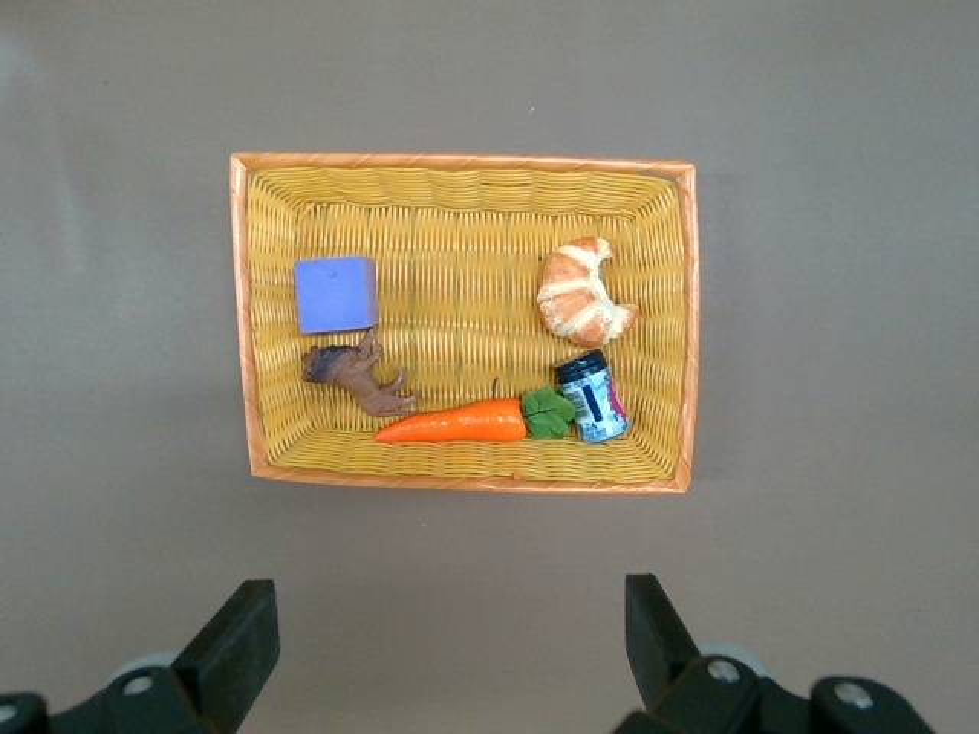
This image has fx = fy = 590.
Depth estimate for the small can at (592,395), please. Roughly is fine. About 52 cm from the camera.
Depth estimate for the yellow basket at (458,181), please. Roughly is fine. About 51 cm from the camera.
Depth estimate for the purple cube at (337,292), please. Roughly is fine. About 51 cm from the camera.
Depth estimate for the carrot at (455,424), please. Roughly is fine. About 55 cm from the camera.
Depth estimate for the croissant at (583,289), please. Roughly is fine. About 52 cm from the camera.
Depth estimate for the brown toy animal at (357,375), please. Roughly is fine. About 55 cm from the camera.
